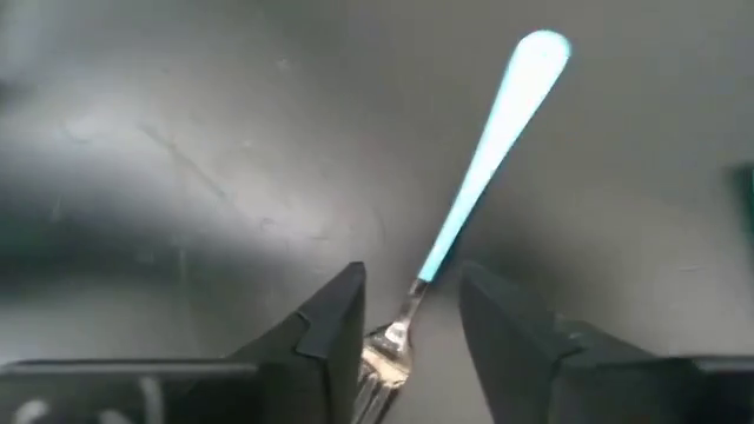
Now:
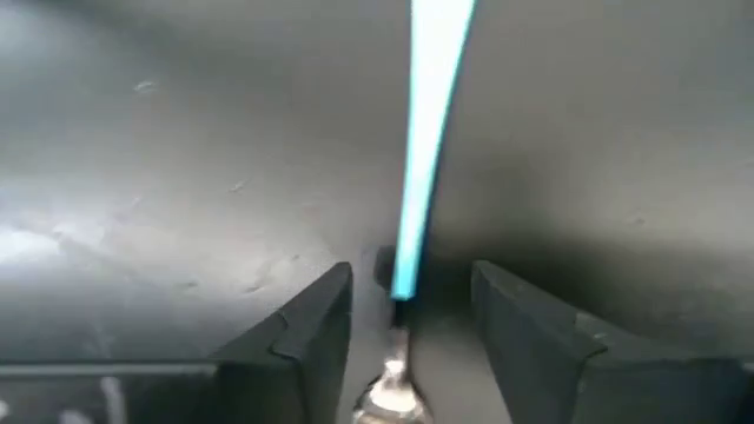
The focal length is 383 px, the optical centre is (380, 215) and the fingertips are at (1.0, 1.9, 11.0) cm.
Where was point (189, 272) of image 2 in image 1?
[269, 210]
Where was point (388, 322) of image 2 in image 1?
[407, 292]
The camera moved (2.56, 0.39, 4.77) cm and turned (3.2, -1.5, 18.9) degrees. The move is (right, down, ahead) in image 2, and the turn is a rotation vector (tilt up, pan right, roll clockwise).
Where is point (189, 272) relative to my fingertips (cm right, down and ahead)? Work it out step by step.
Match in image 1: (269, 210)
Lens distortion: small
Without the rotation = (269, 210) rotated by (-3.2, 1.5, -18.9) degrees = (287, 265)
Shift in x = 287 − 189 = 98 px
Pixels from centre = 287 − 380 = -93 px
Depth = (focal length × move right − pixels from centre × move ahead) ÷ shift = (383 × 2.56 − (-93) × 4.77) ÷ 98 = (980.48 − (-443.61)) ÷ 98 = 1424.09 ÷ 98 = 14.5 cm
Right of the camera = (x − centre x) × depth ÷ focal length = (189 − 380) × 14.5 ÷ 383 = -7.2 cm
Down from the camera = (y − centre y) × depth ÷ focal length = (272 − 215) × 14.5 ÷ 383 = 2.2 cm
Offset = (right, down, depth) − fingertips = (-7.2, 2.2, 14.5) − (1.0, 1.9, 11.0) = (-8.2, 0.3, 3.5) cm
Is that point where the fingertips would close? no
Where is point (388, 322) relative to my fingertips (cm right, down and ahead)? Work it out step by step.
Match in image 1: (407, 292)
Lens distortion: small
Without the rotation = (407, 292) rotated by (-3.2, 1.5, -18.9) degrees = (445, 300)
Shift in x = 445 − 388 = 57 px
Pixels from centre = 445 − 380 = 65 px
Depth = (focal length × move right − pixels from centre × move ahead) ÷ shift = (383 × 2.56 − 65 × 4.77) ÷ 57 = (980.48 − 310.05) ÷ 57 = 670.43 ÷ 57 = 11.8 cm
Right of the camera = (x − centre x) × depth ÷ focal length = (388 − 380) × 11.8 ÷ 383 = 0.2 cm
Down from the camera = (y − centre y) × depth ÷ focal length = (322 − 215) × 11.8 ÷ 383 = 3.3 cm
Offset = (right, down, depth) − fingertips = (0.2, 3.3, 11.8) − (1.0, 1.9, 11.0) = (-0.8, 1.4, 0.8) cm
Is that point where the fingertips would close? maybe
